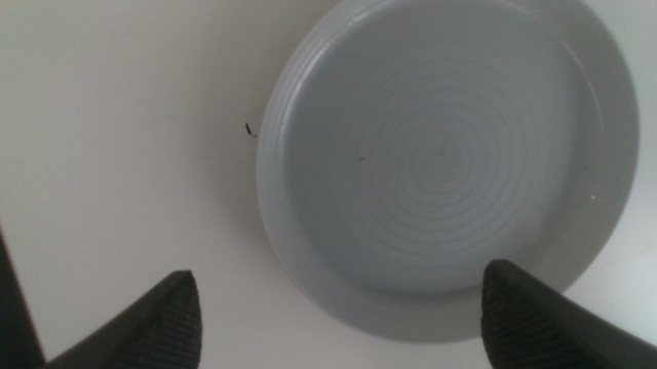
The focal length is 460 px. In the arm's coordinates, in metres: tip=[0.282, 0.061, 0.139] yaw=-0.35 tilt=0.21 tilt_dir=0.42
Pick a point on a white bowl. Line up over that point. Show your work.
White bowl: pixel (450, 132)
Spot straight below the gripper: (303, 199)
Offset right in the image ≈ 0.074 m
Offset up in the image ≈ 0.029 m
Image right, in the arm's axes = (cos(yaw), sin(yaw)) = (cos(-0.35), sin(-0.35)) = (0.939, -0.343)
Image up, in the arm's axes = (-sin(yaw), cos(yaw)) = (0.343, 0.939)
Move = offset right × image right + offset up × image up = 0.074 × (0.939, -0.343) + 0.029 × (0.343, 0.939) = (0.079, 0.002) m
New position = tip + move = (0.282, 0.061) + (0.079, 0.002) = (0.361, 0.063) m
Length of the move = √(0.079² + 0.002²) = 0.079 m
Already lined up (within 0.02 m)? 0.079 ≥ 0.02, so no
